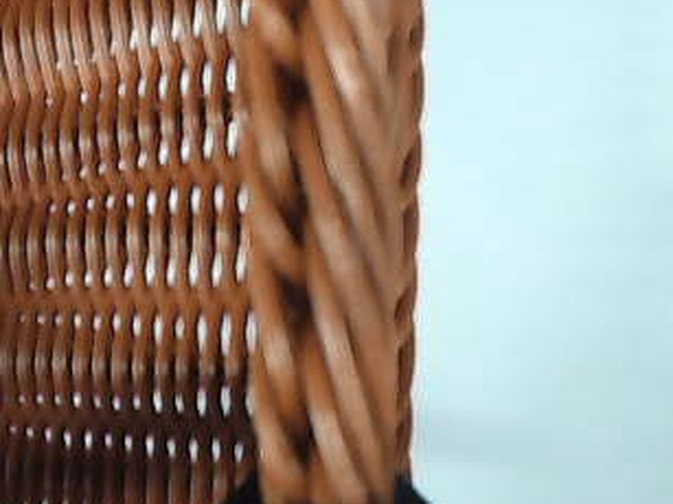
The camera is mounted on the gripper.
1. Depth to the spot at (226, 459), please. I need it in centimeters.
Around 18.2 cm
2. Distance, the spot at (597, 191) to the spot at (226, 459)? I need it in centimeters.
Around 15.0 cm
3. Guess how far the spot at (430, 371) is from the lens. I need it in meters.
Around 0.290 m
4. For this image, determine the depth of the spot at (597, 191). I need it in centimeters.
Around 28.4 cm
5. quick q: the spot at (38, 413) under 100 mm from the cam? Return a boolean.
False
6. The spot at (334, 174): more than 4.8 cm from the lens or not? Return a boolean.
True
